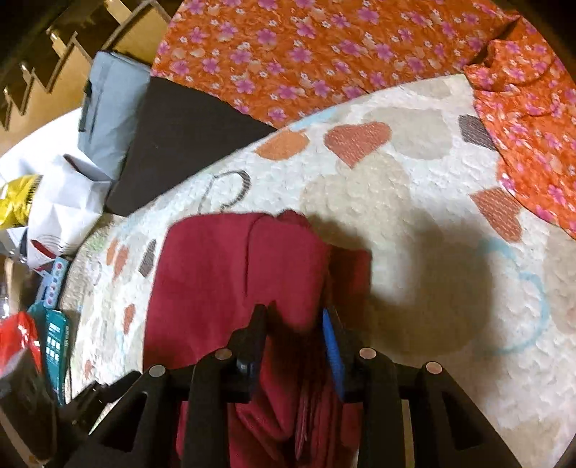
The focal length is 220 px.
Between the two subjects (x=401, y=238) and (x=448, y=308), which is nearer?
(x=448, y=308)

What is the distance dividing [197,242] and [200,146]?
321 millimetres

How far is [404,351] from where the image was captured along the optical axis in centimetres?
13.2

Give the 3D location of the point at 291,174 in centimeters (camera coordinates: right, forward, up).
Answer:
(0.2, 26.1, 9.9)

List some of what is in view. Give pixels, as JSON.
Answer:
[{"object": "orange floral cloth", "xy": [288, 54]}]

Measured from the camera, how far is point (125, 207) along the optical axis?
0.57m

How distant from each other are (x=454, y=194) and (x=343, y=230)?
115 mm

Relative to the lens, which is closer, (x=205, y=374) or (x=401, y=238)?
(x=205, y=374)

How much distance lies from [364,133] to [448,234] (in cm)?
16.5

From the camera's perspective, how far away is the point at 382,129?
22.7 cm

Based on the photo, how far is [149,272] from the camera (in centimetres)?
33.8

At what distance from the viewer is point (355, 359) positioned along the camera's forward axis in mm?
74

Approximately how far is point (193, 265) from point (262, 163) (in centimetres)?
19.3

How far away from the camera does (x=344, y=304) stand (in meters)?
0.16

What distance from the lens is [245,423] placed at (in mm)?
97

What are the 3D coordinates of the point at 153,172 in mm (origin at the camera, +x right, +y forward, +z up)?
(-343, 457, 209)

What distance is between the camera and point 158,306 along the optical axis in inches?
7.23
